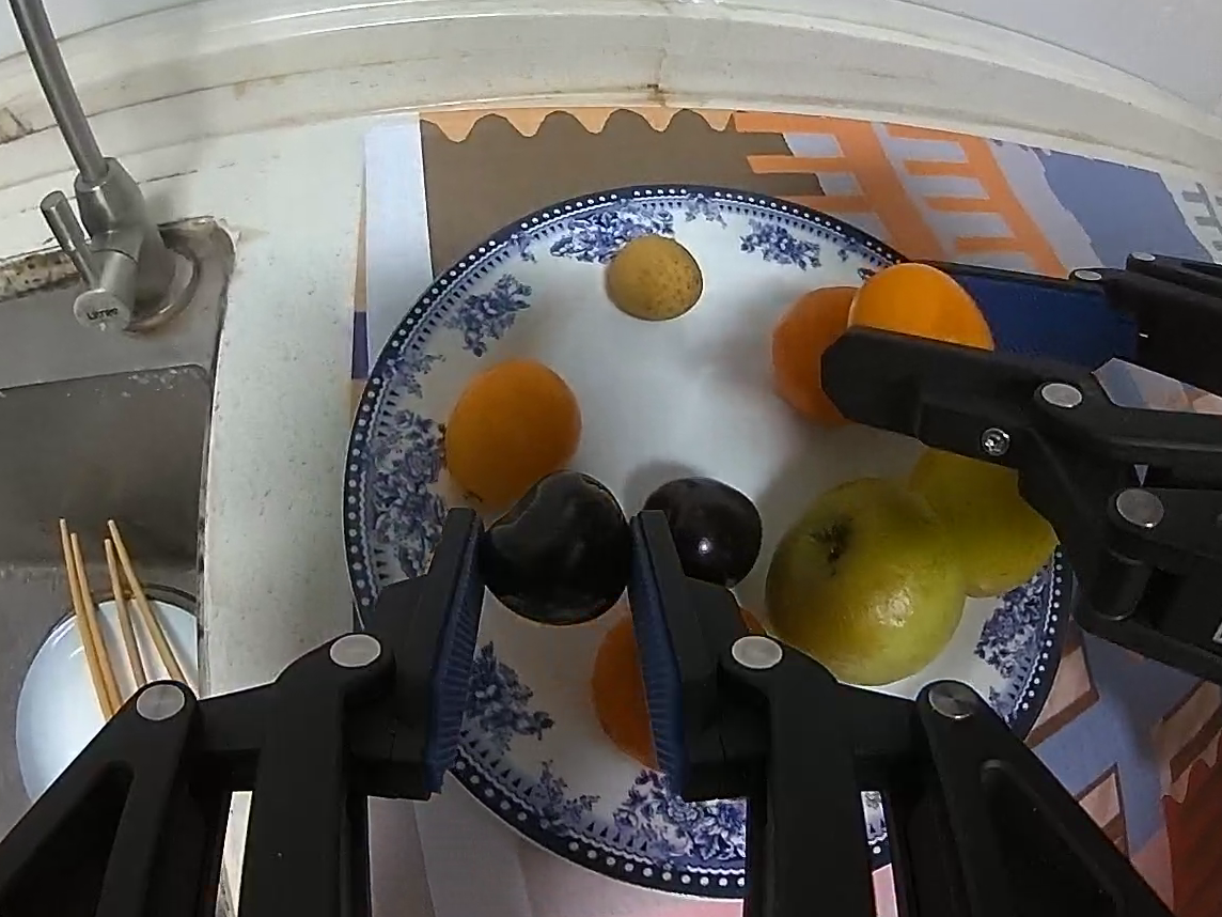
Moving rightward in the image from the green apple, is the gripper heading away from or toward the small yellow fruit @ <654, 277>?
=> away from
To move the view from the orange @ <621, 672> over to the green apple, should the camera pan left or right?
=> right
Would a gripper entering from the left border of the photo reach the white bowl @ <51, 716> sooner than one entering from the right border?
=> yes
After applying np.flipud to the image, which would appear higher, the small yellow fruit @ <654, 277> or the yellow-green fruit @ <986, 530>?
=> the yellow-green fruit
